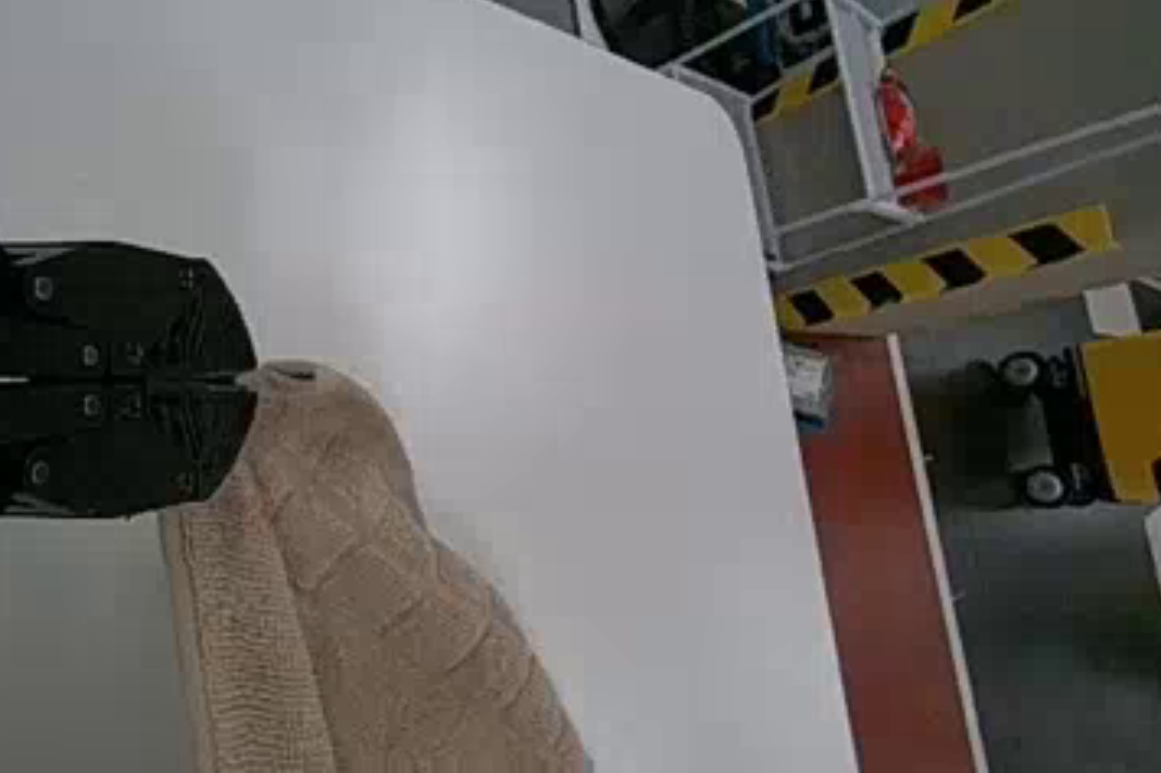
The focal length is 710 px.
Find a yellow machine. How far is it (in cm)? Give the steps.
Location: (1110, 389)
Opposite edges: (1090, 344), (1090, 500)
Size in pixels = 500 − 344 = 156 px
Actual size ≈ 71.5 cm
Distance = focal length × actual size ÷ size in pixels = 710 × 71.5 ÷ 156 = 325.4 cm
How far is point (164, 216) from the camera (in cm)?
25.1
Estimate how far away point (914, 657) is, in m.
2.306
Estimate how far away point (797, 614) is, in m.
0.451
